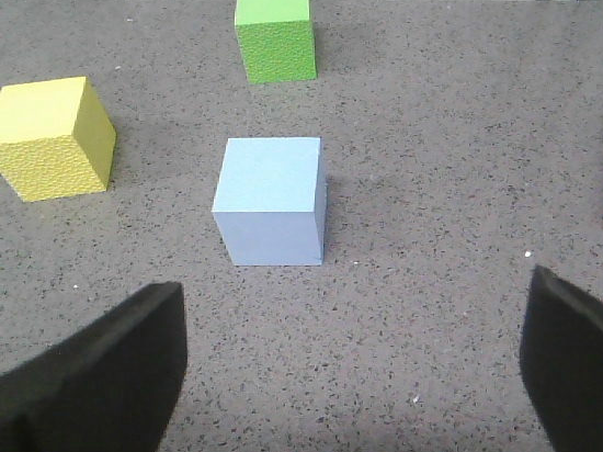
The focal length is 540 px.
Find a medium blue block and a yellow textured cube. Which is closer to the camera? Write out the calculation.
Medium blue block: at (269, 208), depth ~ 31.2 cm
Yellow textured cube: at (57, 131), depth ~ 36.2 cm
Compare the depths: 31.2 < 36.2
Closer: medium blue block
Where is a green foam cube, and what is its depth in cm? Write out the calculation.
Position in the image: (271, 19)
Edge pixels: (237, 34), (312, 28)
Size in pixels = sqrt((312 - 237)**2 + (34 - 28)**2) = 75 px
Real size ~ 6.1 cm
Distance = focal length * real size / size in pixels = 540 * 6.1 / 75 = 43.9 cm
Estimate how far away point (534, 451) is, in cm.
28.0
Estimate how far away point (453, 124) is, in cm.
43.6
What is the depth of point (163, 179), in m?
0.412
